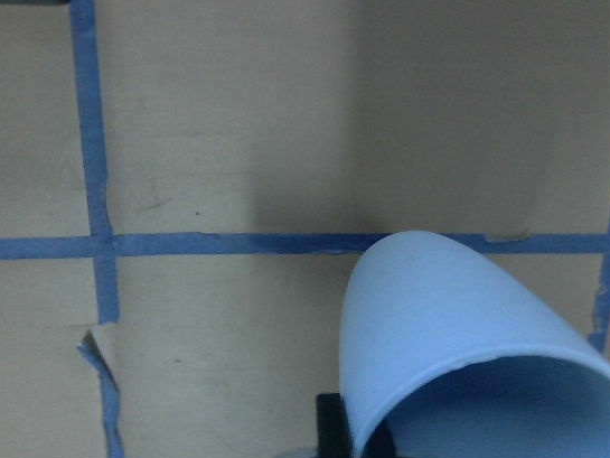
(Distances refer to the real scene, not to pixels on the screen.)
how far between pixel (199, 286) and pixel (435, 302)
0.14 meters.
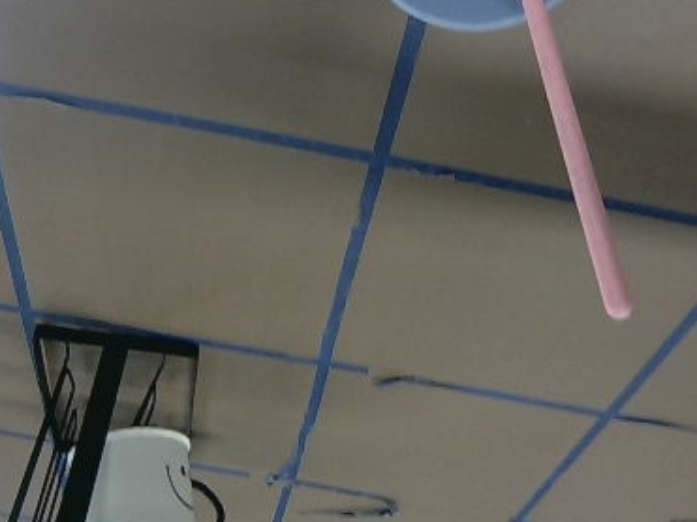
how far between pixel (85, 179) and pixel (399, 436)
0.38 meters.
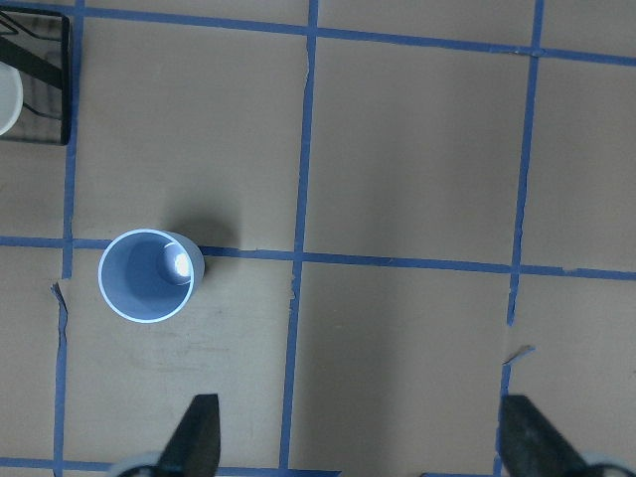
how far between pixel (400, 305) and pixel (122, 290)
0.28 meters.
